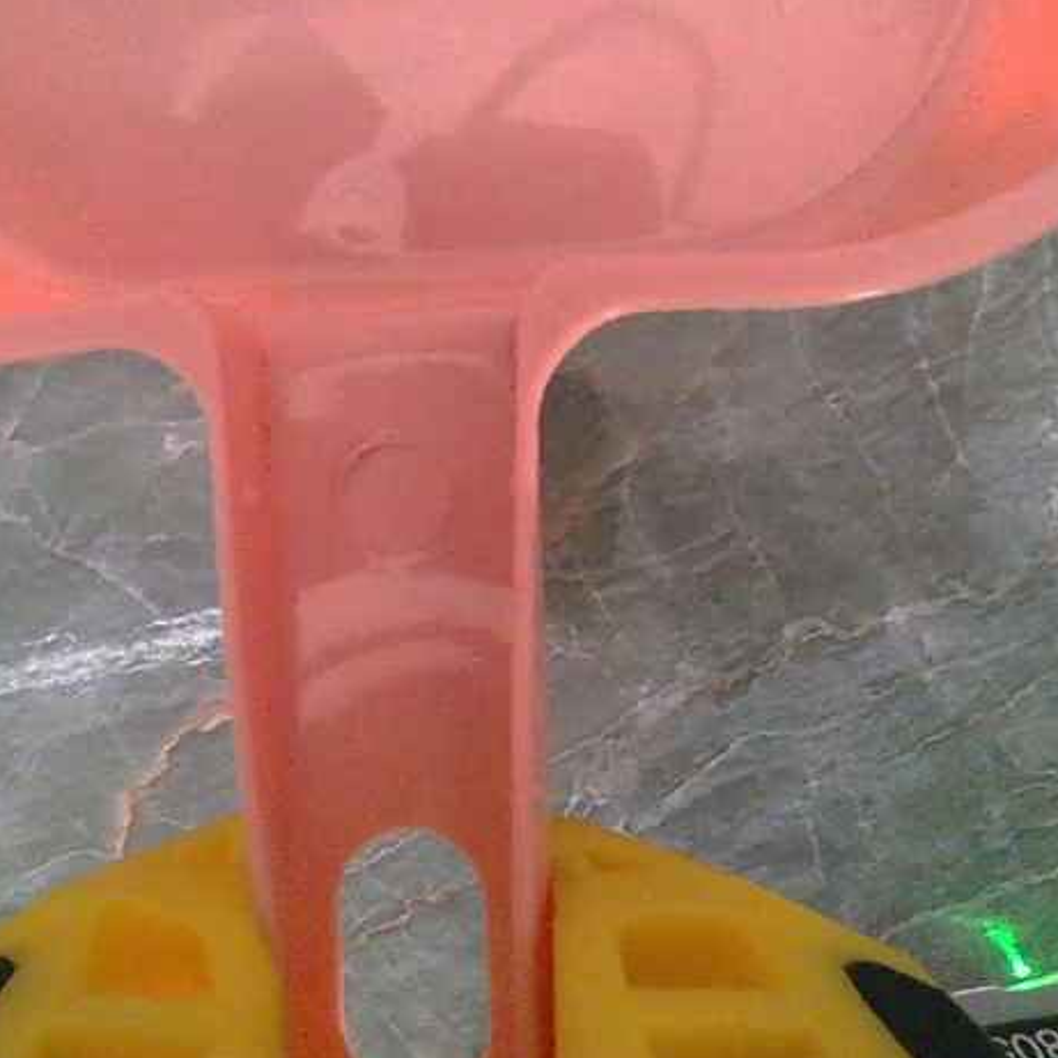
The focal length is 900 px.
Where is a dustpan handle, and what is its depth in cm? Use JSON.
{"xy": [375, 450], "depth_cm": 7.1}
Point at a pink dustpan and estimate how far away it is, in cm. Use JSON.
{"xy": [354, 200], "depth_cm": 10.1}
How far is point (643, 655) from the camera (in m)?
0.127
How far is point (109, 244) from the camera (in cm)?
10.2
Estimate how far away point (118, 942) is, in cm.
6.9
